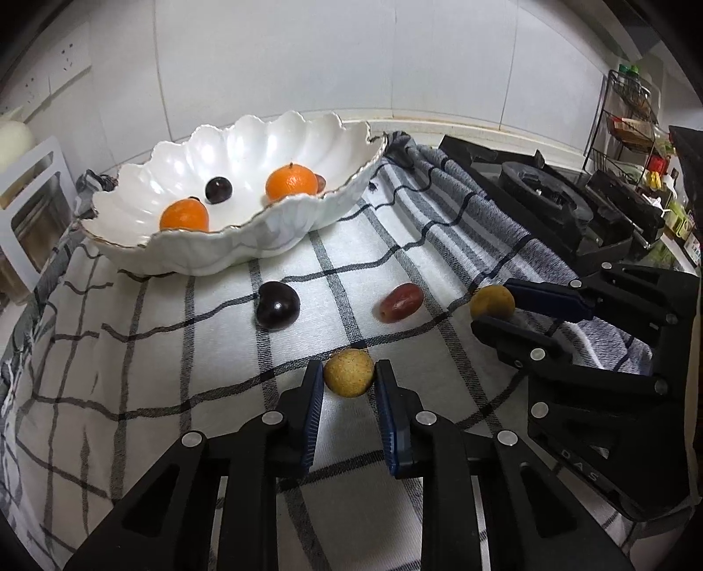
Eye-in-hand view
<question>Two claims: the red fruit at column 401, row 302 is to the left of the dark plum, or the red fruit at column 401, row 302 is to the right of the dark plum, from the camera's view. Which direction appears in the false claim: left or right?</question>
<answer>left</answer>
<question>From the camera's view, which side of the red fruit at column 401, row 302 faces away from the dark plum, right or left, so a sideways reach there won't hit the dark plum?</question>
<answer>right</answer>
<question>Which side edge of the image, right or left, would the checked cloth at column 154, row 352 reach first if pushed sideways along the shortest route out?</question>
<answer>left</answer>
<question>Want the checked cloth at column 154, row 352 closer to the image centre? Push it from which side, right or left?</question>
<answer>left</answer>
